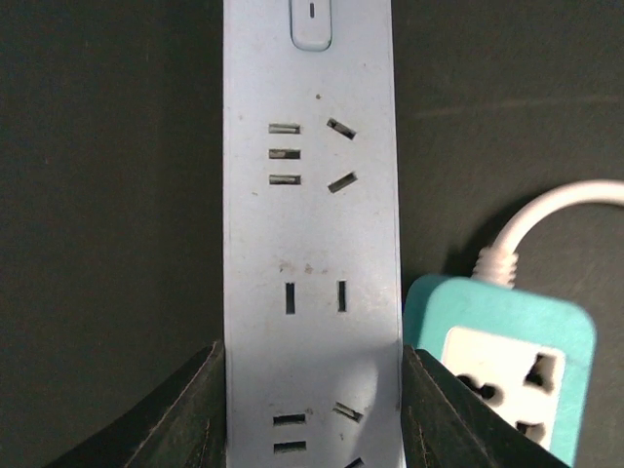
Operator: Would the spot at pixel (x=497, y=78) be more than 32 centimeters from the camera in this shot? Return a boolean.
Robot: false
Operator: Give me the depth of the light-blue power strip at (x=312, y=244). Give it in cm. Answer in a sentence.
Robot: The z-distance from the camera to the light-blue power strip at (x=312, y=244) is 9.1 centimeters.
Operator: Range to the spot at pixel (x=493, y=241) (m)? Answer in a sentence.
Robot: The z-distance from the camera to the spot at pixel (x=493, y=241) is 0.139 meters.
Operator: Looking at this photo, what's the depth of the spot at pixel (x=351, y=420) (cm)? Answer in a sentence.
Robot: Seen from the camera, the spot at pixel (x=351, y=420) lies at a depth of 8.9 centimeters.
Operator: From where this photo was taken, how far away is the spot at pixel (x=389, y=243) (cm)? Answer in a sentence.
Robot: From the lens, the spot at pixel (x=389, y=243) is about 9.4 centimeters away.
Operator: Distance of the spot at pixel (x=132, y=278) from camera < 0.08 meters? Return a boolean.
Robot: false
